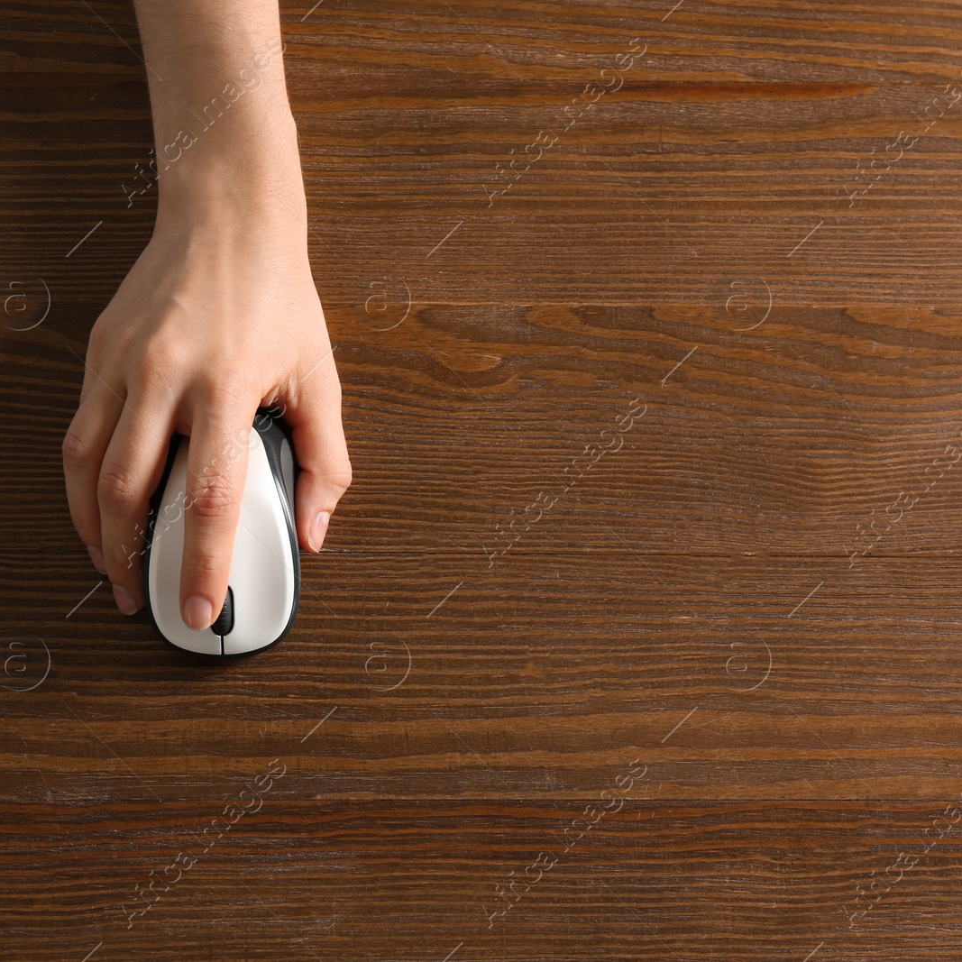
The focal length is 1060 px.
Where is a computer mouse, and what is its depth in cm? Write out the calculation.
Pixel: (250, 555)
Opposite edges: (212, 654), (261, 408)
Span in pixels = sqrt((261 - 212)^2 + (654 - 408)^2) = 251 px
Real span: about 9.3 cm
Depth = focal length * real span / span in pixels = 1060 * 9.3 / 251 = 39.3 cm
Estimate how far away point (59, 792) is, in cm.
41.0
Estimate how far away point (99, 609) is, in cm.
41.9
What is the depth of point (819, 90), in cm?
47.2
